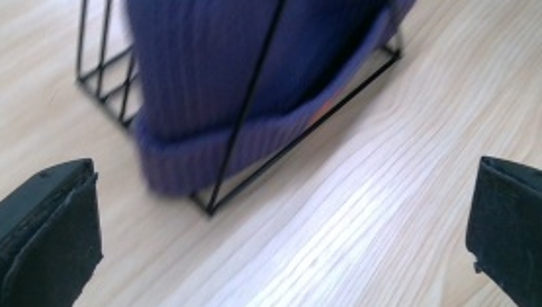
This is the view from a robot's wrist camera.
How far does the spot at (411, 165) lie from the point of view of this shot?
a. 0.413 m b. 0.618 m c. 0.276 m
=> c
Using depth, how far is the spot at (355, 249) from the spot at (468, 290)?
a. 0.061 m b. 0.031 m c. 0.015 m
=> a
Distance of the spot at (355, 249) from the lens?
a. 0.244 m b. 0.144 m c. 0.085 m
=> a
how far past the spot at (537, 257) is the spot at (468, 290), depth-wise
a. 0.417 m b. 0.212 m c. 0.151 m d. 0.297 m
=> c
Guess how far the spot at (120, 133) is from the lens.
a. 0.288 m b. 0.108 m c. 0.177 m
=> a
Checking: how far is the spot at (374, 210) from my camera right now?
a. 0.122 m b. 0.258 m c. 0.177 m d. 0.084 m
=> b
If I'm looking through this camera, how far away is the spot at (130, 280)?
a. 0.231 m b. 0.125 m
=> a
